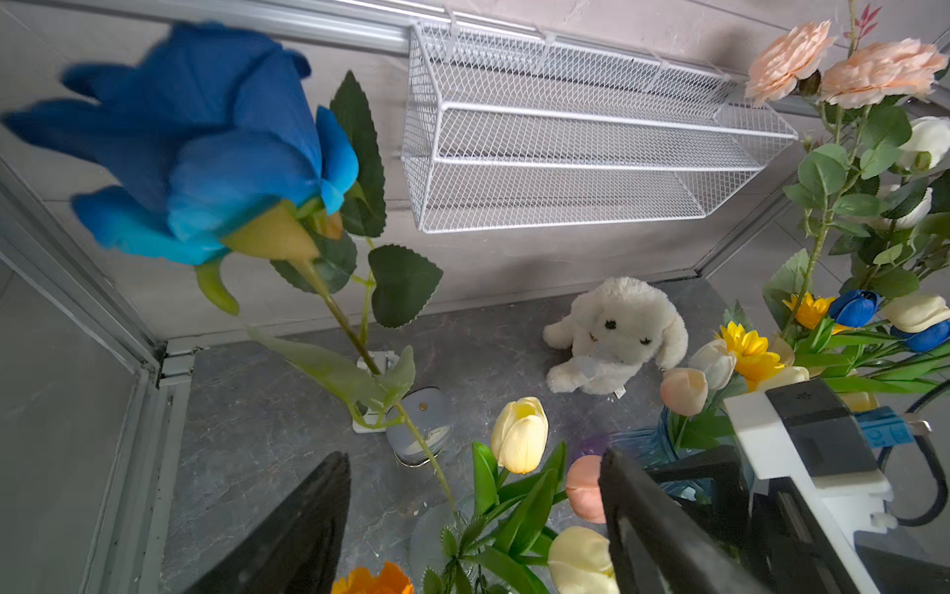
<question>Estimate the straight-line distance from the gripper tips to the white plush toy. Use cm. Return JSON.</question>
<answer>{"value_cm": 41.3}</answer>
